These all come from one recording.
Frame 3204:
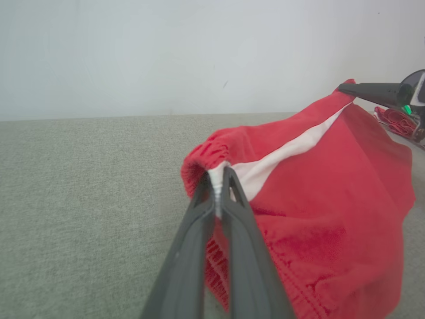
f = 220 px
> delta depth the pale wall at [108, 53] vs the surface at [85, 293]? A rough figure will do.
11 in.
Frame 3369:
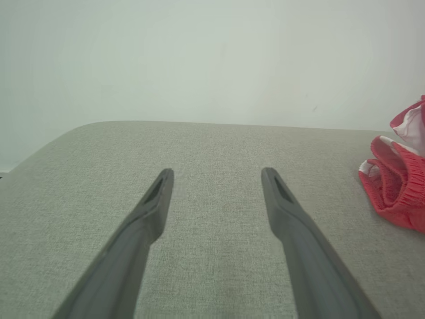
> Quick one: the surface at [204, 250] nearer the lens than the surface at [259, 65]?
Yes.
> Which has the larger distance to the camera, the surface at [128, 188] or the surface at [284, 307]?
The surface at [128, 188].
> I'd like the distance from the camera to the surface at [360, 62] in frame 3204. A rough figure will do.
24 in.
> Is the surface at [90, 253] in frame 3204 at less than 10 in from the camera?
Yes.
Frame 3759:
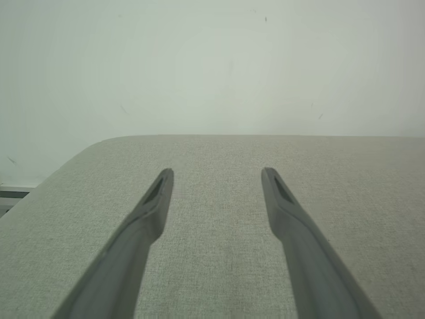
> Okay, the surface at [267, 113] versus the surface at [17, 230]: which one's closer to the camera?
The surface at [17, 230].
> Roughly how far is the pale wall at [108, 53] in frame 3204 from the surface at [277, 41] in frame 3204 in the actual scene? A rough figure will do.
14 in.
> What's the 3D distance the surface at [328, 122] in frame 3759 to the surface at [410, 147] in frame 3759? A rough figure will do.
10 in.
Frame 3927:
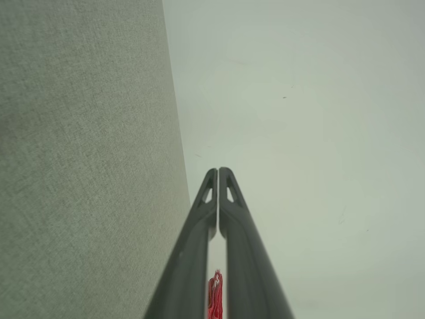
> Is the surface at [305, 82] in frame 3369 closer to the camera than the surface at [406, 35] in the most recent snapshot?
No.
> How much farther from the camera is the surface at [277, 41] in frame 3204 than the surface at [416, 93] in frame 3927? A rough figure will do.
5 in.
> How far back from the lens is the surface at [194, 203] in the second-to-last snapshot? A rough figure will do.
11 in.
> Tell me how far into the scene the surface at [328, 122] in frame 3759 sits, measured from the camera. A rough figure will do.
26 in.
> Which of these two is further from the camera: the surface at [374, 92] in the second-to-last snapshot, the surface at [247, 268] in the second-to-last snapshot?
The surface at [374, 92] in the second-to-last snapshot.
